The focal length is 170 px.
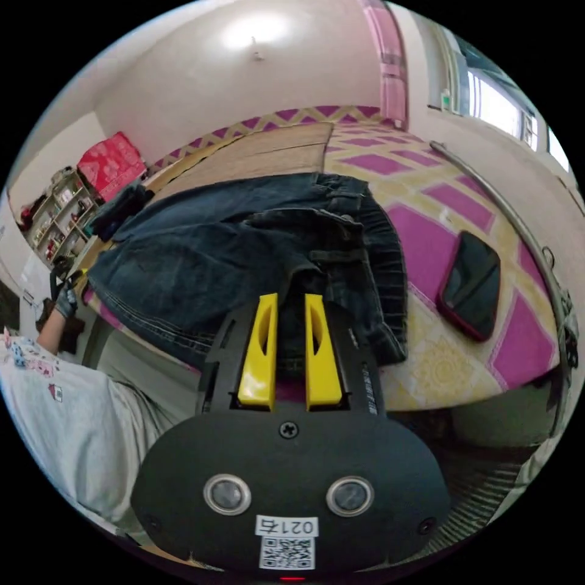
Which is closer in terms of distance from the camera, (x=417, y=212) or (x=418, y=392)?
(x=418, y=392)

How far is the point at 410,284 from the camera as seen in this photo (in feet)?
0.635

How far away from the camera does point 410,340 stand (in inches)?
6.32

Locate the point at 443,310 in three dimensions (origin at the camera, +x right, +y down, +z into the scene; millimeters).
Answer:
(180, 16, 163)

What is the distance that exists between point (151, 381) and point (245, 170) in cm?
73.7

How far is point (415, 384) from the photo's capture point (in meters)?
0.137

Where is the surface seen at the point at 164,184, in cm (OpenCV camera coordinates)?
(-91.1, -77.7, 83.6)

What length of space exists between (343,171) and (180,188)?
2.475 feet

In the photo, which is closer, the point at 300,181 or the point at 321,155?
the point at 300,181

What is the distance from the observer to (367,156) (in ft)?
1.519

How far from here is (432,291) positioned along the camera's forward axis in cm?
18.3

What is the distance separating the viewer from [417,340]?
0.159 metres

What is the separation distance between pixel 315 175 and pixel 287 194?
116mm

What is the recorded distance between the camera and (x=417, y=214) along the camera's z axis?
26.5cm

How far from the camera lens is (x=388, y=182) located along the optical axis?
1.121 ft

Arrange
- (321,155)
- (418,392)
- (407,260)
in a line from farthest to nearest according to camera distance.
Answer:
(321,155), (407,260), (418,392)

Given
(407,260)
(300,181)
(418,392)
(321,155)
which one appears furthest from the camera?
(321,155)

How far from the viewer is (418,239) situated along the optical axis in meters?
0.232

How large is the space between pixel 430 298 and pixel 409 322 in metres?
0.049

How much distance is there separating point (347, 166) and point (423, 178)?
0.234 m

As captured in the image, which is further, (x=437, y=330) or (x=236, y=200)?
(x=236, y=200)

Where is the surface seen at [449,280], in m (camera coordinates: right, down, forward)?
(0.208, -0.022, 0.175)

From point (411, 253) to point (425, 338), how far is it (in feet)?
0.432
